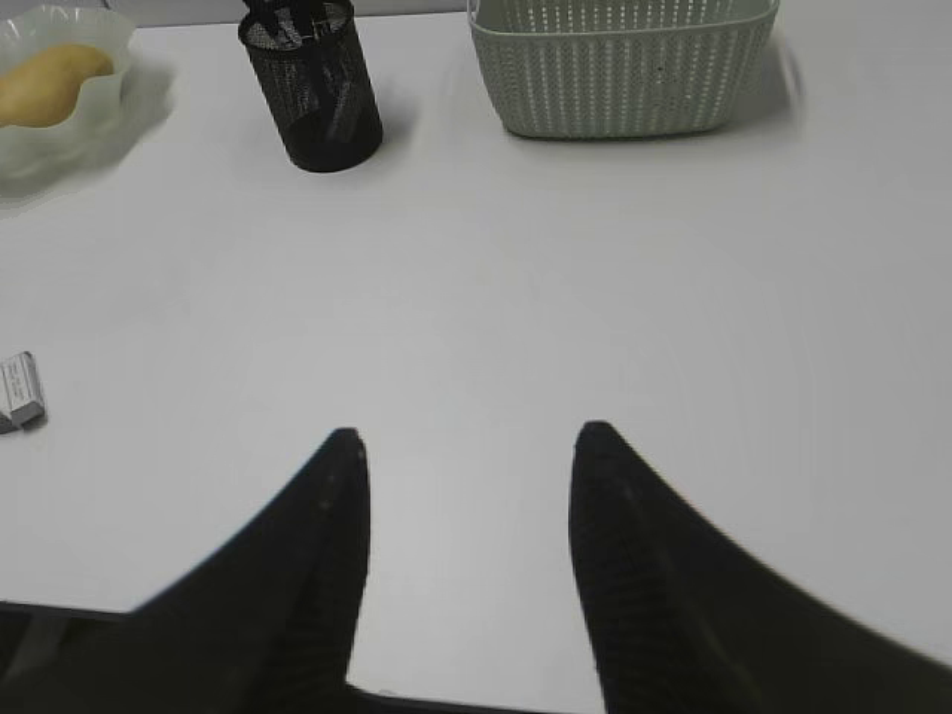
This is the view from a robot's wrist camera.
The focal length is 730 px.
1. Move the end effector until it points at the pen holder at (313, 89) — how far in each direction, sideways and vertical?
9.7 cm left and 1.7 cm up.
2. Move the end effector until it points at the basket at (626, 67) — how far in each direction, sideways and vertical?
10.4 cm right and 3.3 cm up.
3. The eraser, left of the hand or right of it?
Left.
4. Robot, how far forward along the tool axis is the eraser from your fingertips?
28.5 cm.
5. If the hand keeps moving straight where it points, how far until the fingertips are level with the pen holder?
41.0 cm.
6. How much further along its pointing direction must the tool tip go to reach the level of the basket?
38.1 cm.
